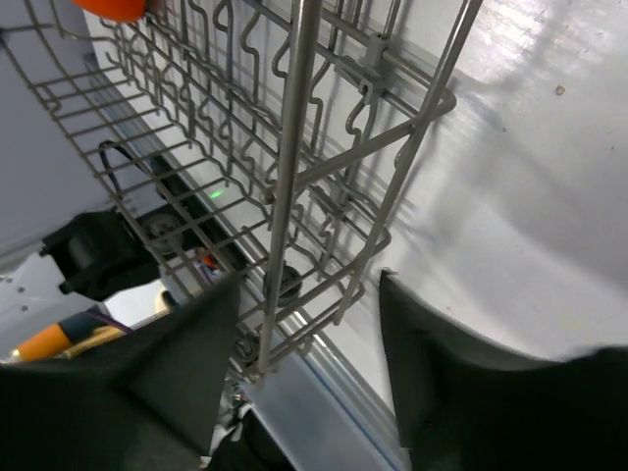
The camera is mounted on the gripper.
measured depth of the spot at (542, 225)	14.7 centimetres
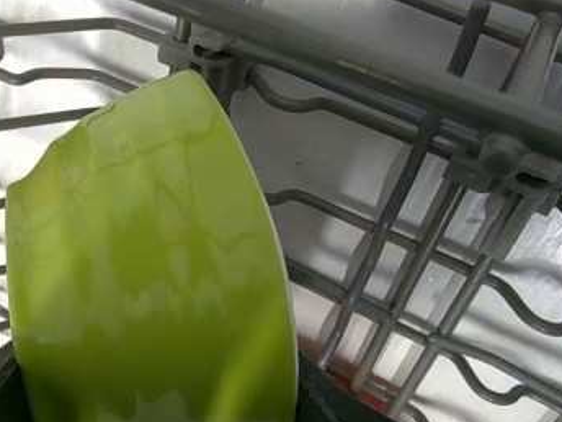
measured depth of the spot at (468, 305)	18.6 centimetres
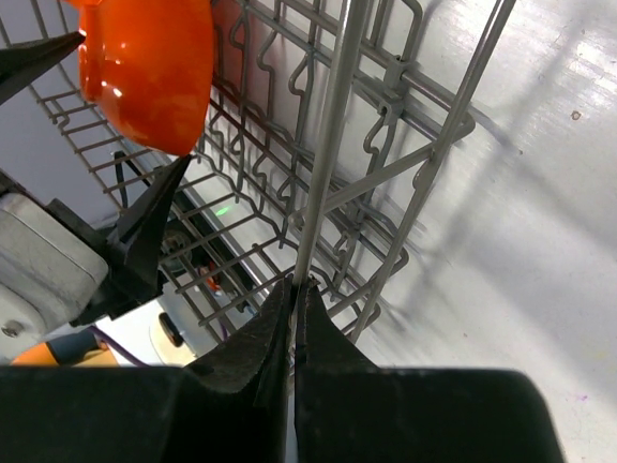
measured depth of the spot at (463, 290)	20.9 centimetres
